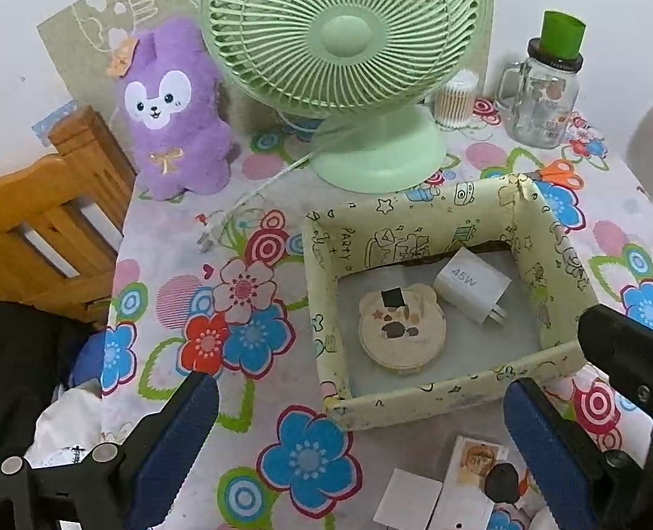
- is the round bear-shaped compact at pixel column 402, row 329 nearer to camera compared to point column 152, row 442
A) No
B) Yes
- A
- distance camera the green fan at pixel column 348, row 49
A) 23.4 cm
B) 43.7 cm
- A
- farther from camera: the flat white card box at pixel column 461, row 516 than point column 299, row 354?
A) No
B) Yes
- A
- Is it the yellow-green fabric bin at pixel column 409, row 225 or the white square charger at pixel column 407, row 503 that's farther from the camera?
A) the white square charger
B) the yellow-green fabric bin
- B
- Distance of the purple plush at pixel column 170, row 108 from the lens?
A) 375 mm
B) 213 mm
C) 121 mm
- A
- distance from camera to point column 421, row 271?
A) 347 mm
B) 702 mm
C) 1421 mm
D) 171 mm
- A
